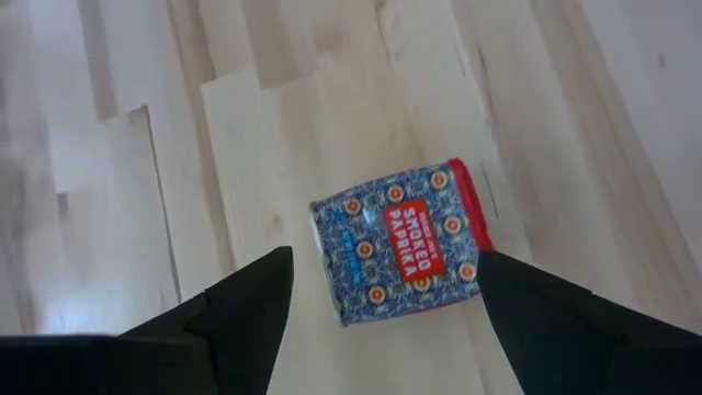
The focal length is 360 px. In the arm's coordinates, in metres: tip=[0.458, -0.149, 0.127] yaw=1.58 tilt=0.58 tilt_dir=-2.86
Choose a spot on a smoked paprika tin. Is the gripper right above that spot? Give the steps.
Smoked paprika tin: pixel (400, 228)
Spot straight below the gripper: (399, 267)
Gap right in the image: about 0.001 m
Gap up in the image: about 0.019 m
Image right, in the arm's axes = (cos(yaw), sin(yaw)) = (cos(1.58), sin(1.58)) = (-0.009, 1.000)
Image up, in the arm's axes = (-sin(yaw), cos(yaw)) = (-1.000, -0.009)
Move = gap right * image right + gap up * image up = 0.001 * (-0.009, 1.000) + 0.019 * (-1.000, -0.009) = (-0.019, 0.001) m
Goal = tip + move = (0.458, -0.149) + (-0.019, 0.001) = (0.439, -0.148) m
Length of the move = sqrt((-0.019)^2 + 0.001^2) = 0.019 m
Lined up (within 0.02 m)? 0.019 < 0.02, so yes
